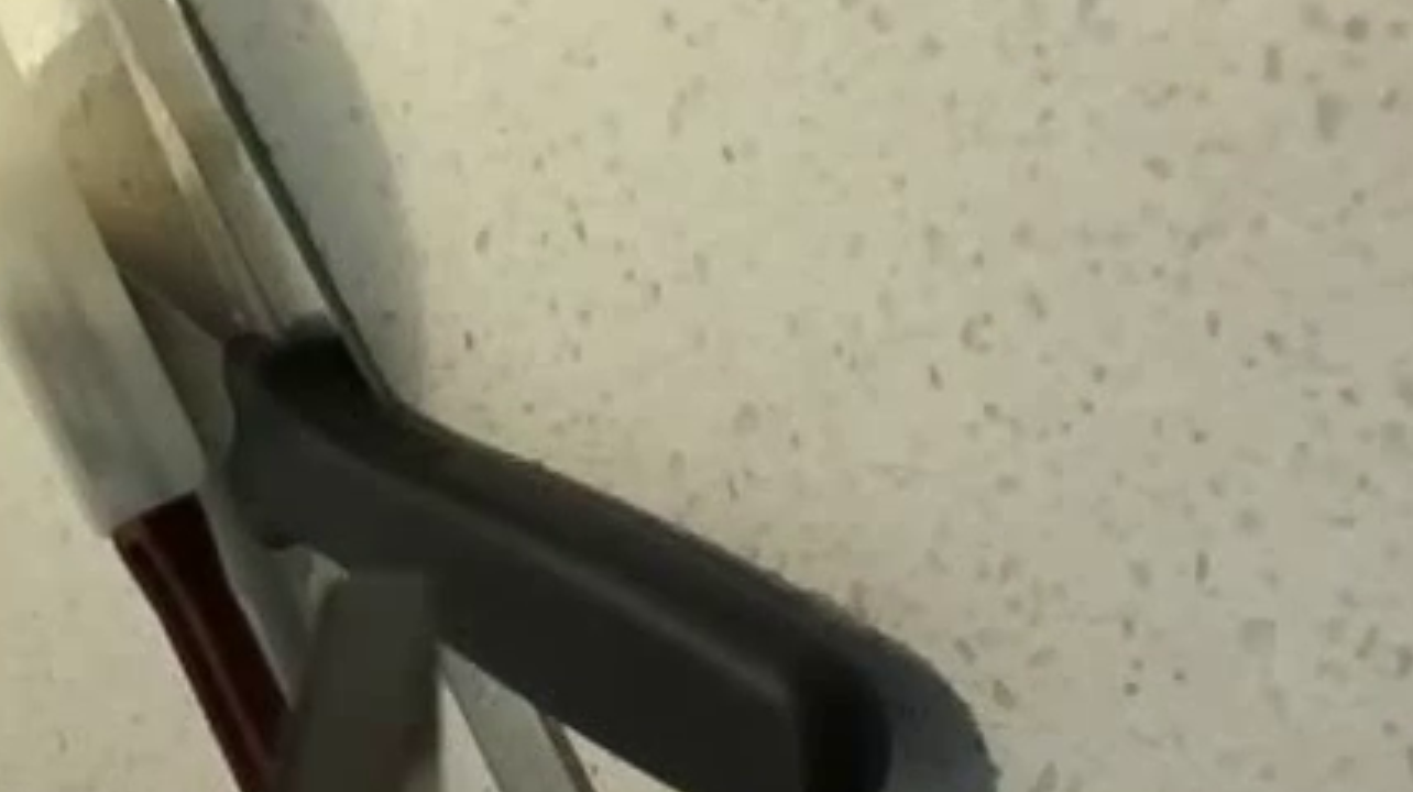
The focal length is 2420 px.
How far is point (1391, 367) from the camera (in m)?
0.253
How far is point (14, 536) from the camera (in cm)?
48.7
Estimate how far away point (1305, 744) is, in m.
0.274
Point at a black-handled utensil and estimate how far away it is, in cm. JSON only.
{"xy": [602, 612], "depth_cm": 32.6}
